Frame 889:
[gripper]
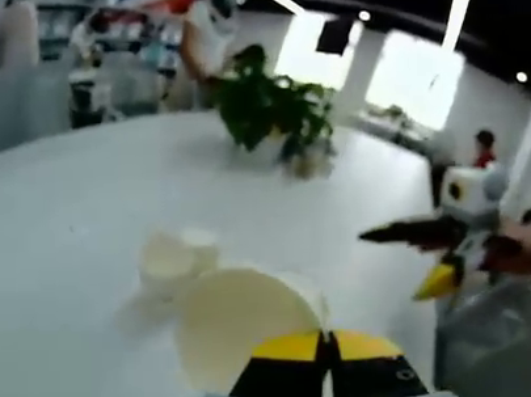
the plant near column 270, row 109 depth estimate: 0.71 m
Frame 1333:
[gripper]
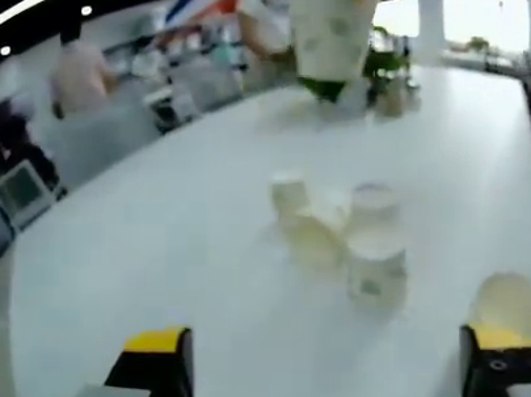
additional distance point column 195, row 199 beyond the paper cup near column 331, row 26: 0.39 m
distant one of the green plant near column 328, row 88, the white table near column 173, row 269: the green plant
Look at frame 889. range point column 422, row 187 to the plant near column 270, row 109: 0.76 m
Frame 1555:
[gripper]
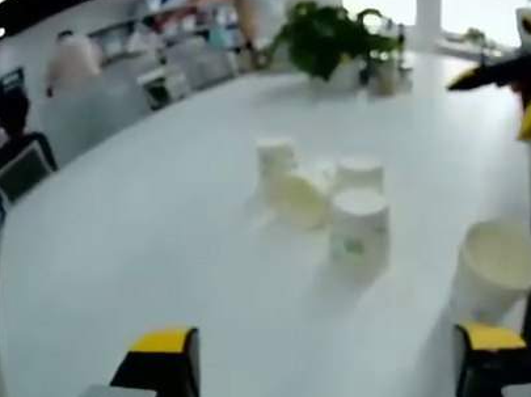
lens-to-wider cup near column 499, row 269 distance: 0.16 m
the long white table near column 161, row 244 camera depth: 0.38 m
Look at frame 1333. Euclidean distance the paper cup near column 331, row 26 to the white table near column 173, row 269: 0.37 m
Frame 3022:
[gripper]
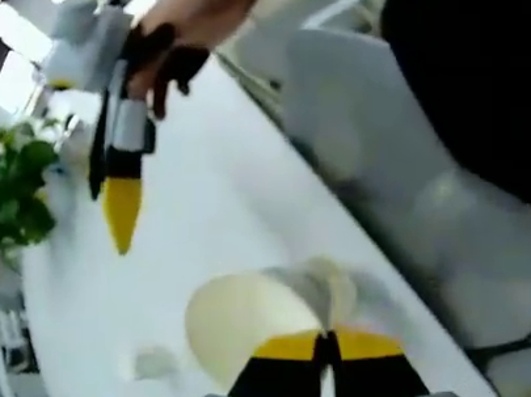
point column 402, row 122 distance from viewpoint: 0.21 m
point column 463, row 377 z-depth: 0.20 m
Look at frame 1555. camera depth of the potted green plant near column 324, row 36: 0.64 m
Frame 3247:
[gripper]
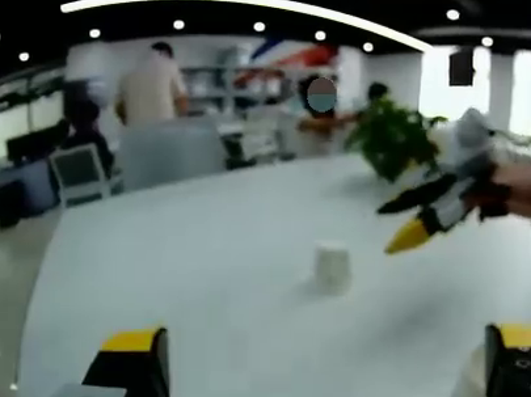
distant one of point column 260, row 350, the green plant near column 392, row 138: the green plant near column 392, row 138
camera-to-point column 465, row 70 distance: 1.62 m
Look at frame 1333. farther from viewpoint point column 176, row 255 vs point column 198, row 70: point column 198, row 70
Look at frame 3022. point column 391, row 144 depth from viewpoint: 0.24 m
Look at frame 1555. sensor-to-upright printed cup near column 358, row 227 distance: 0.23 m
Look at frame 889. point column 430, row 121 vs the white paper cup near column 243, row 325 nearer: the white paper cup near column 243, row 325
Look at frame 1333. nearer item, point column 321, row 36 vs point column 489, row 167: point column 321, row 36
